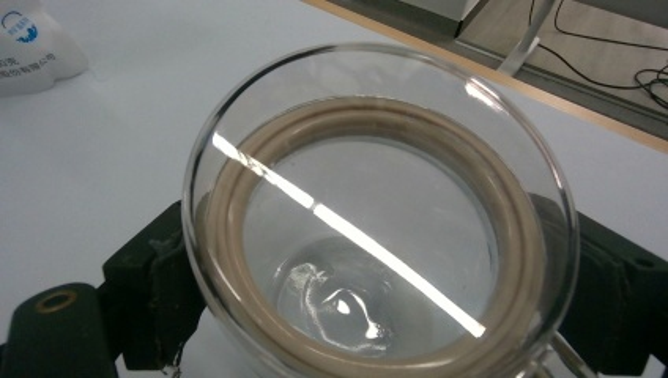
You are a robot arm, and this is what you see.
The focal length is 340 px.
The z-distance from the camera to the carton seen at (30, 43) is 22.0 cm.
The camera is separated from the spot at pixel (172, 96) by 24.8 cm.
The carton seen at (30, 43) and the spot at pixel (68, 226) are 13.1 cm apart.
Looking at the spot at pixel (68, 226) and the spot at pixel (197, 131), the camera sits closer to the spot at pixel (68, 226).
